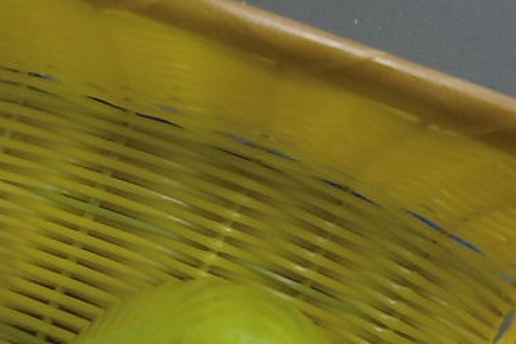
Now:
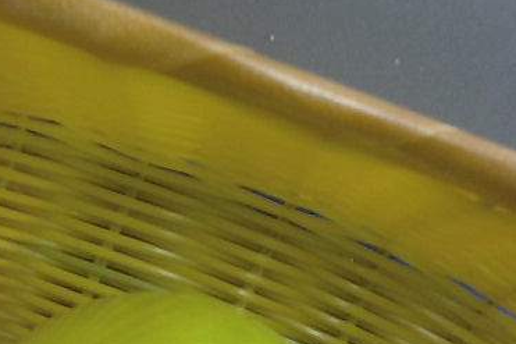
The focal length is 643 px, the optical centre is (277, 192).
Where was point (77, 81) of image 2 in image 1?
[68, 30]
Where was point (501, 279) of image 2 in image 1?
[450, 207]
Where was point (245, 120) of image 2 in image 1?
[211, 55]
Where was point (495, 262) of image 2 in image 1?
[442, 189]
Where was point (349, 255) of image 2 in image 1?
[316, 193]
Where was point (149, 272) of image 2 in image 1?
[138, 211]
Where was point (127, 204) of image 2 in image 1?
[117, 150]
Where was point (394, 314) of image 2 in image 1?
[358, 246]
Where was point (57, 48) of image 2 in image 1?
out of view
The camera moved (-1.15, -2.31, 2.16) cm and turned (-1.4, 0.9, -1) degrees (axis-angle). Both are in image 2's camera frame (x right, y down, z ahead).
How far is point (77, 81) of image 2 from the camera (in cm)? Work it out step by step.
Match in image 1: (68, 30)
Lens distortion: small
Corrected for the turn = (68, 30) rotated by (1.4, -0.9, 1) degrees = (58, 9)
Parallax in y = 9 - 81 = -72 px
Pixels from centre = 9 - 192 = -183 px
Depth = (focal length * move down - pixels from centre * move ahead) / parallax = (643 * (-2.31) - (-183) * 2.16) / (-72) = (-1485.33 - (-395.28)) / (-72) = -1090.05 / (-72) = 15.1 cm
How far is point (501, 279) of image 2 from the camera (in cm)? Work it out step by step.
Match in image 1: (450, 207)
Lens distortion: small
Corrected for the turn = (450, 207) rotated by (1.4, -0.9, 1) degrees = (439, 194)
Parallax in y = 194 - 279 = -85 px
Pixels from centre = 194 - 192 = 2 px
Depth = (focal length * move down - pixels from centre * move ahead) / parallax = (643 * (-2.31) - 2 * 2.16) / (-85) = (-1485.33 - 4.32) / (-85) = -1489.65 / (-85) = 17.5 cm
